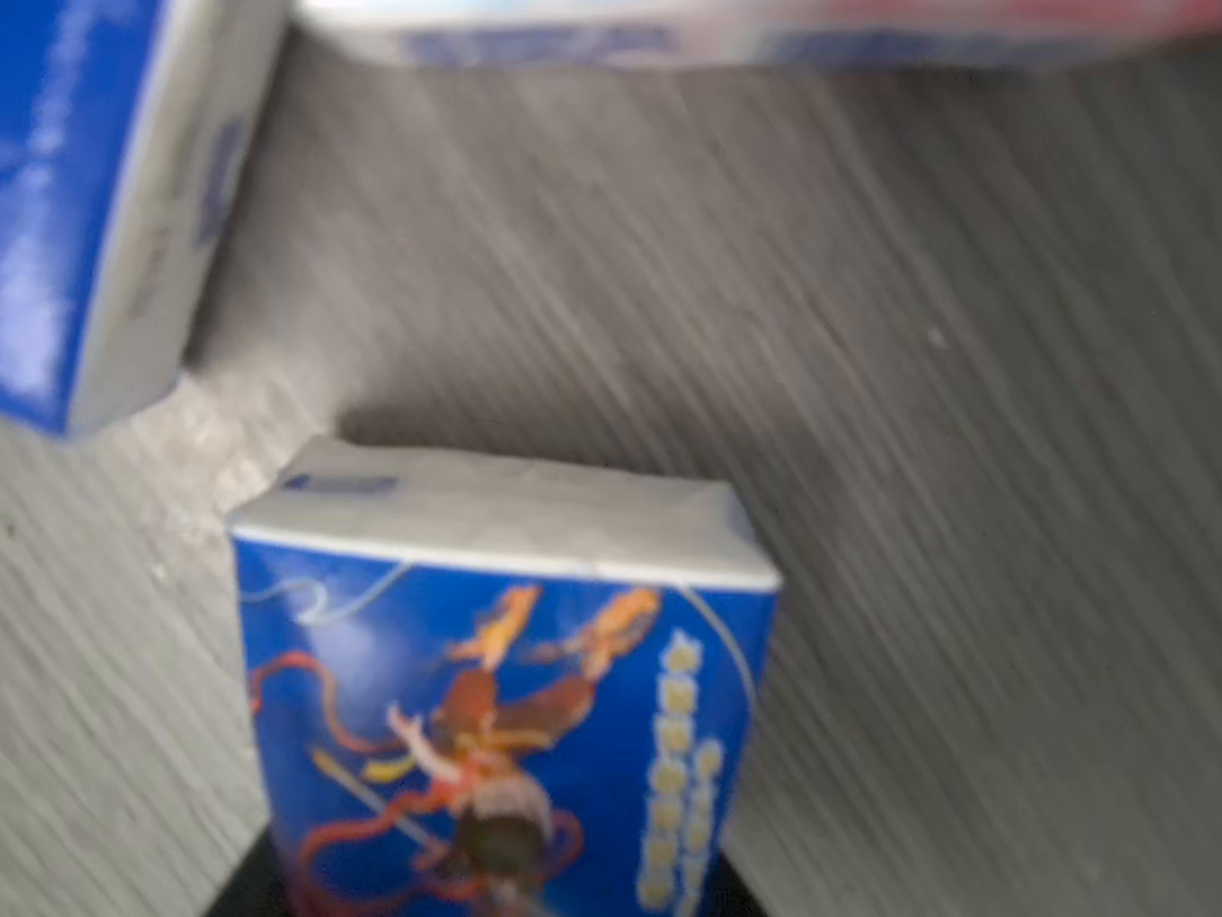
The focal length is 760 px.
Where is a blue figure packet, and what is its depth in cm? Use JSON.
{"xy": [496, 671], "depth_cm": 6.1}
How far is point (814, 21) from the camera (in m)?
0.060
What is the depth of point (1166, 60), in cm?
8.1
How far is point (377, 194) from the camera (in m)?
0.089
